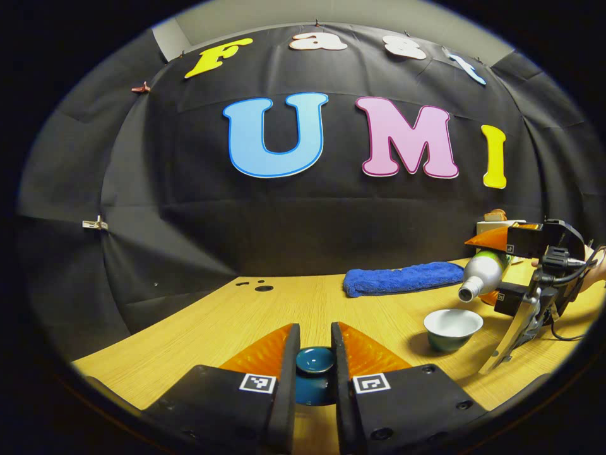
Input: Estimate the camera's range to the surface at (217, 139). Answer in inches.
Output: 21.4
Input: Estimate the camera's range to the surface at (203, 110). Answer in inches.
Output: 20.4
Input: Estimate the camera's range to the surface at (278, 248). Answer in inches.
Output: 25.5
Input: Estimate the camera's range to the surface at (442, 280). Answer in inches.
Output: 16.2
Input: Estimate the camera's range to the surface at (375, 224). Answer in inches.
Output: 24.2
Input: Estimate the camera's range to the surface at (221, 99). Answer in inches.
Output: 20.2
